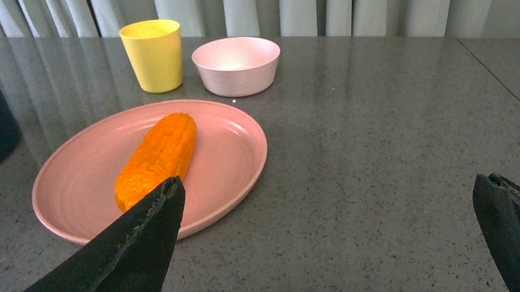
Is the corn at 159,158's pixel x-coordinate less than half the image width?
yes
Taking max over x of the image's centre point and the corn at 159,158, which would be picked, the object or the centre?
the centre
